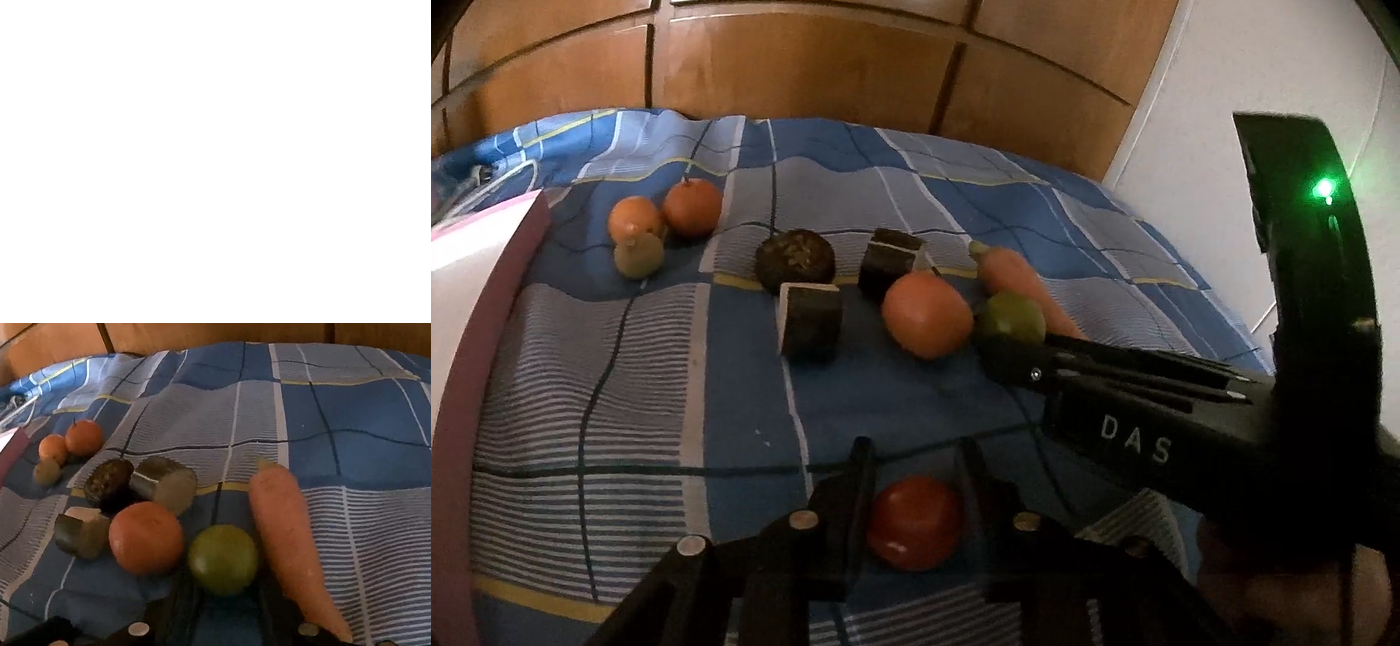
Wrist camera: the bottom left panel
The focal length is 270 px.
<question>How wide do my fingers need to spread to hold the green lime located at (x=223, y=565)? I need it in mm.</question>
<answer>I'd say 31mm.</answer>
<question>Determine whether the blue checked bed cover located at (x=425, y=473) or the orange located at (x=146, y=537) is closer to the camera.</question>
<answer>The orange.</answer>
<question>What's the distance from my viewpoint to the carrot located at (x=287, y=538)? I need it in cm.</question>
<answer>That's 12.1cm.</answer>
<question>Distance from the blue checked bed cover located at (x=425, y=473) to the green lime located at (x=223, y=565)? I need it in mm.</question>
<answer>They're about 163mm apart.</answer>
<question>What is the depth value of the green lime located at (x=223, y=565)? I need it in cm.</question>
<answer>It's 11.0cm away.</answer>
